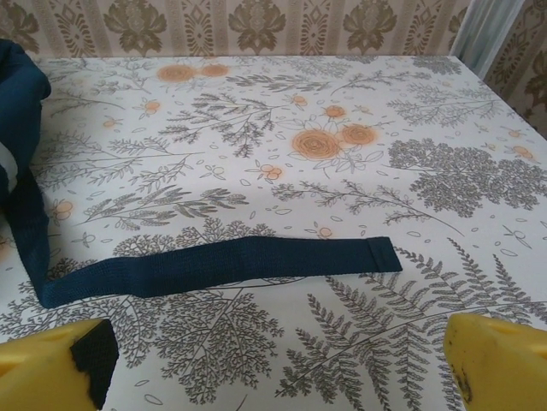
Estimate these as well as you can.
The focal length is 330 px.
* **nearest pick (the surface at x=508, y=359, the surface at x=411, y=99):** The surface at x=508, y=359
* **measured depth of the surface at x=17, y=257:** 19.5 cm
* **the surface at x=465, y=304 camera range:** 18.6 cm
